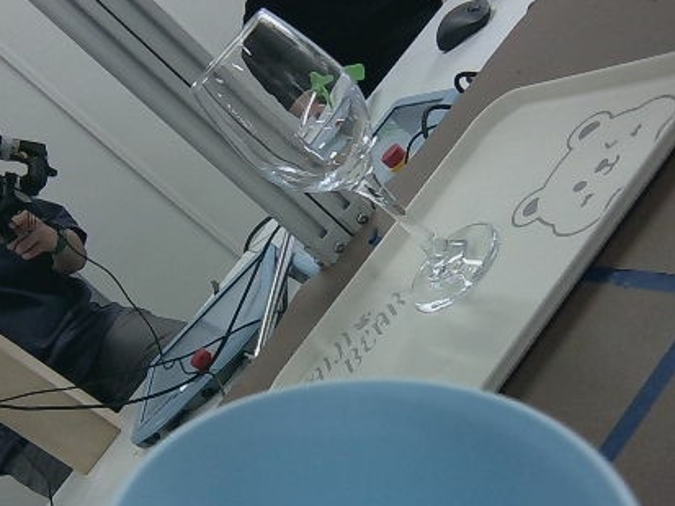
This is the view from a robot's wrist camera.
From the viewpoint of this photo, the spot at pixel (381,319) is 523 mm away.
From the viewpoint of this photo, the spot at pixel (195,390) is 970 mm away.
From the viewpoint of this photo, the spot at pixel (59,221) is 1514 mm away.
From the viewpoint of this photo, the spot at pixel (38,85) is 2326 mm away.
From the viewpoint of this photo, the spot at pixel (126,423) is 1196 mm away.
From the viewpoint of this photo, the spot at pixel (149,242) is 2494 mm away.
